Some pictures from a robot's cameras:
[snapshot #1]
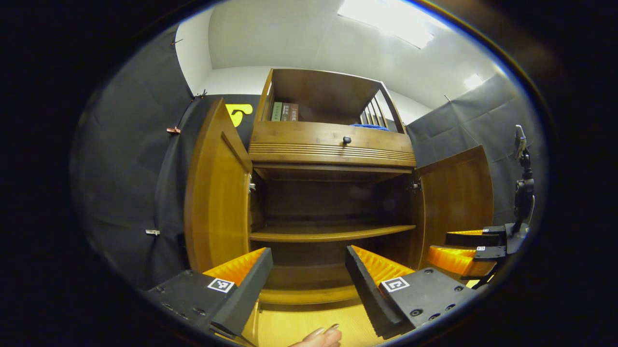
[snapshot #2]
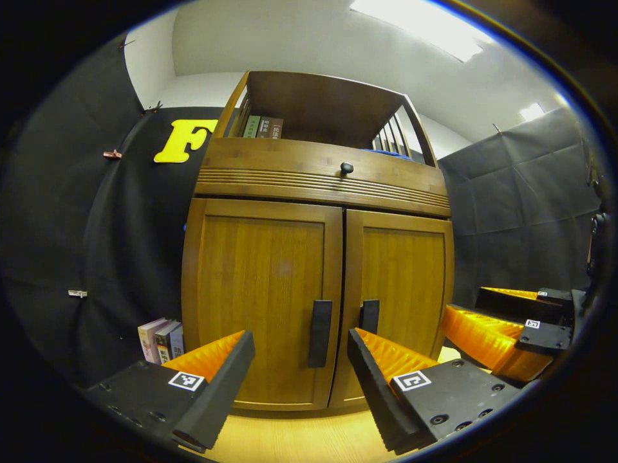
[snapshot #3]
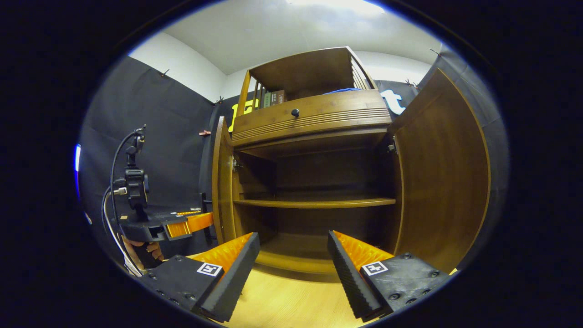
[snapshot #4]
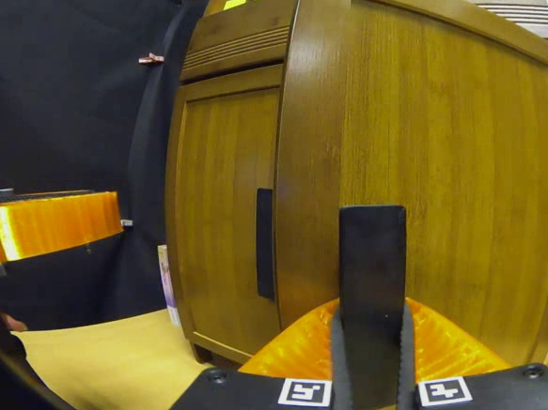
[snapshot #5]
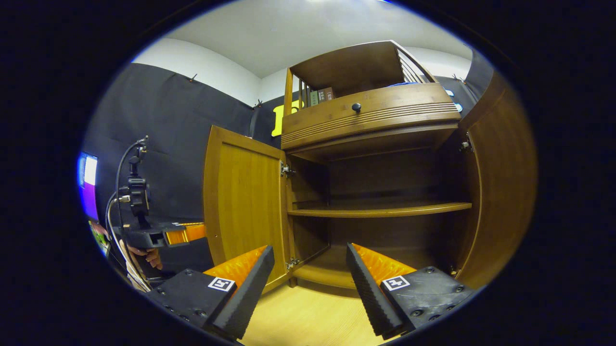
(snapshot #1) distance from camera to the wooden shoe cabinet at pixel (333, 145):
44.8cm
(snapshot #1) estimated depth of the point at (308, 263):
71.0cm
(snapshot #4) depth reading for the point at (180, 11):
112.7cm
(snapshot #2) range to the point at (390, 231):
38.5cm
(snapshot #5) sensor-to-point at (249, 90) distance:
169.6cm
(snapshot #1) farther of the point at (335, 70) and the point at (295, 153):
the point at (335, 70)
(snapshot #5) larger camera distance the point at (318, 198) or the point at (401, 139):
the point at (318, 198)
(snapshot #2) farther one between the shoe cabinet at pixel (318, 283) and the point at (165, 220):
the point at (165, 220)
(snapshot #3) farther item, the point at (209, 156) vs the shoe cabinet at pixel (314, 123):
the point at (209, 156)
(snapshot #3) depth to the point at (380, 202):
31.8cm
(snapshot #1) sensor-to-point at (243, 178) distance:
32.6cm
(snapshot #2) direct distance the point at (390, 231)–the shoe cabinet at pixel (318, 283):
18.0cm
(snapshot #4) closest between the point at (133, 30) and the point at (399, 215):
the point at (399, 215)
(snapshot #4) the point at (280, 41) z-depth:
36.0cm
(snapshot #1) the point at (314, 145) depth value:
44.2cm
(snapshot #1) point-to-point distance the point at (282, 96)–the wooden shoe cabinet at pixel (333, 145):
59.0cm
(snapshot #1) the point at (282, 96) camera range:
79.0cm
